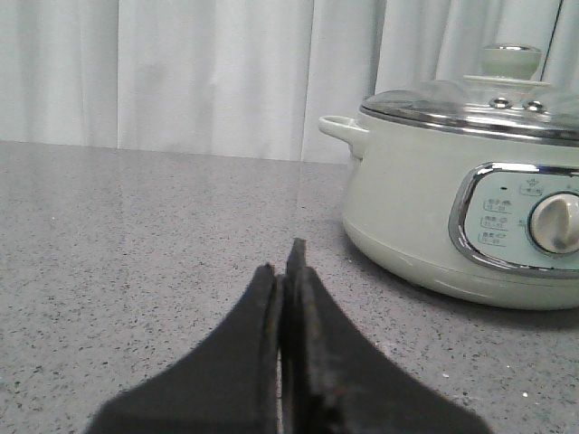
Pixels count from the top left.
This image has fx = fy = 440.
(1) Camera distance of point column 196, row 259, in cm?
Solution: Roughly 38.1 centimetres.
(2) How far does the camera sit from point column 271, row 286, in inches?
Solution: Maybe 4.4 inches.
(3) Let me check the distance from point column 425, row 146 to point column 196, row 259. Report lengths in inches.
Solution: About 8.2 inches.
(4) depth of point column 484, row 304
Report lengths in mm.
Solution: Close to 329 millimetres.
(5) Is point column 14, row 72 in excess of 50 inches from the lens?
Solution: no
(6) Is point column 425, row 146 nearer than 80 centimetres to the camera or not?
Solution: yes
